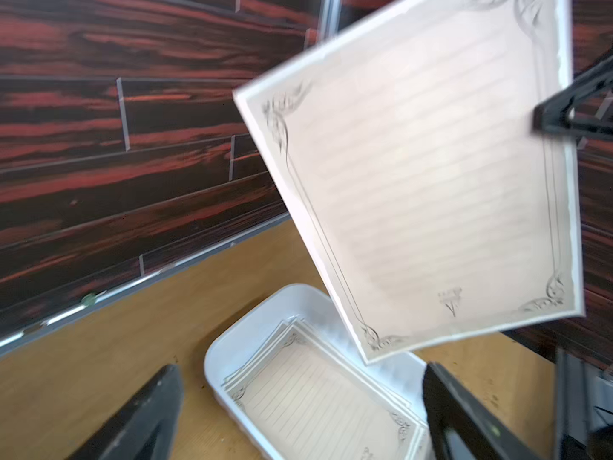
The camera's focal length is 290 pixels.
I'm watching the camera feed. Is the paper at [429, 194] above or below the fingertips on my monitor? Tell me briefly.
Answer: The paper at [429, 194] appears above the fingertips in the image.
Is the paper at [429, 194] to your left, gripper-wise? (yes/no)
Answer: No.
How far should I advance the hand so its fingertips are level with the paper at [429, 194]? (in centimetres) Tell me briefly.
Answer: About 14 cm along the axis.
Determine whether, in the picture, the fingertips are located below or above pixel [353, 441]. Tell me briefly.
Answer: The fingertips appear above pixel [353, 441] in the picture.
